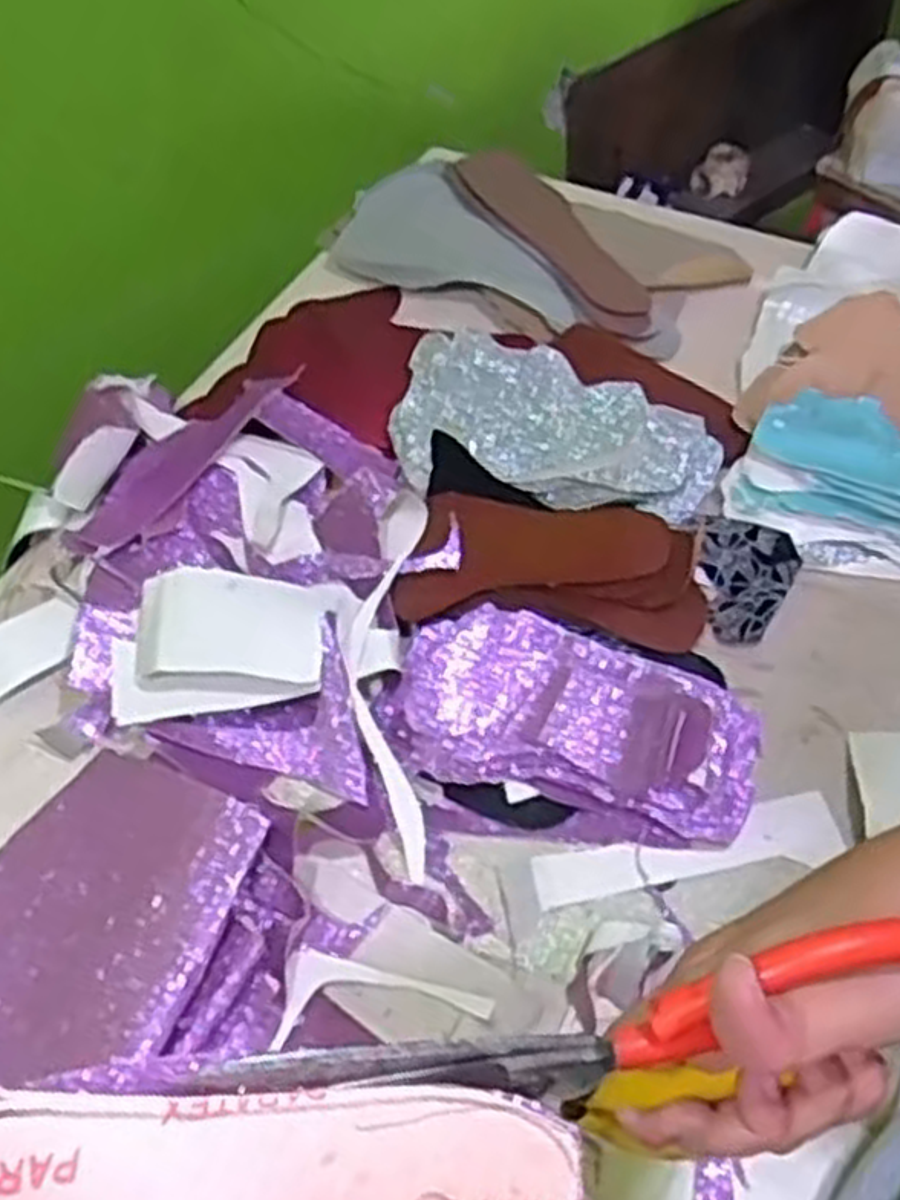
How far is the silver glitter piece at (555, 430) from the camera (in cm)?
76.2
